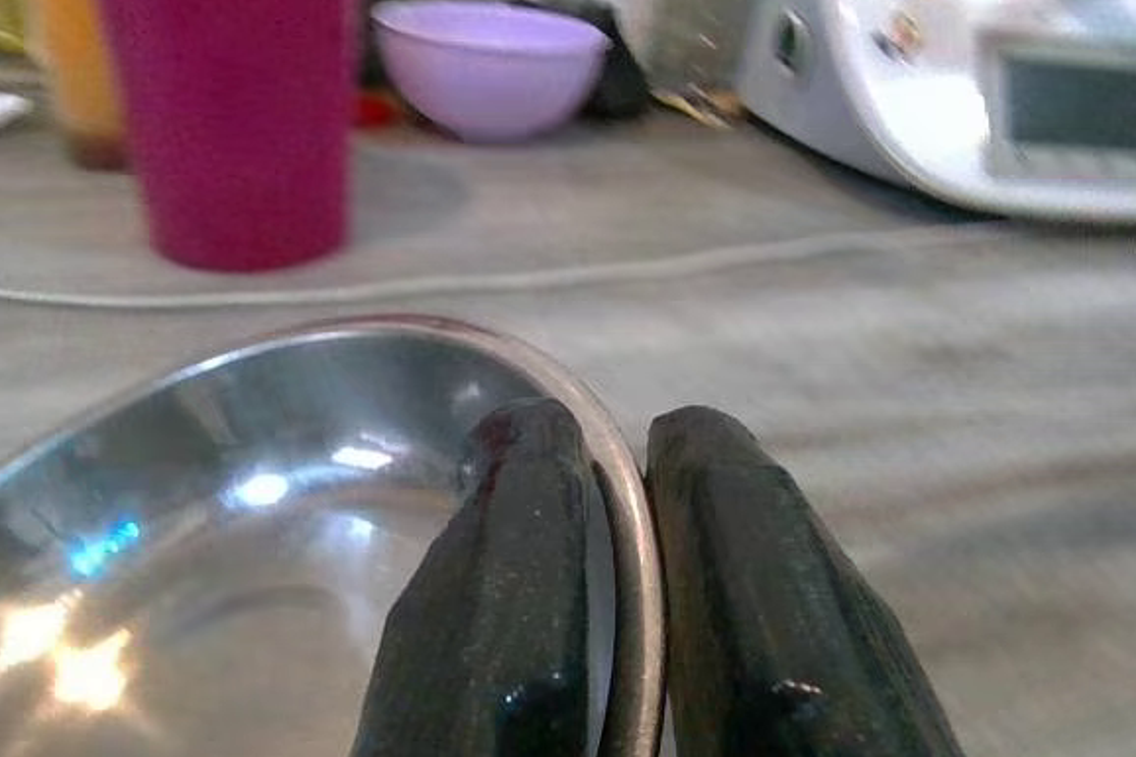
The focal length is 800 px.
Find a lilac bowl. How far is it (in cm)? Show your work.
Location: (462, 65)
Endpoints: (388, 70), (600, 70)
Apparent size = 600 - 388 = 212 px
Real size ≈ 12.5 cm
Depth = focal length × real size / apparent size = 800 × 12.5 / 212 = 47.2 cm
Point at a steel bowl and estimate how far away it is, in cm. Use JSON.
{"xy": [140, 616], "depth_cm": 15.9}
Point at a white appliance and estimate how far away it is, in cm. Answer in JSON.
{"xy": [956, 75], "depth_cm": 44.7}
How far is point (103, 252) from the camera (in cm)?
32.2
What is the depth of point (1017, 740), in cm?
17.6
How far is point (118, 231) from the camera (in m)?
0.338
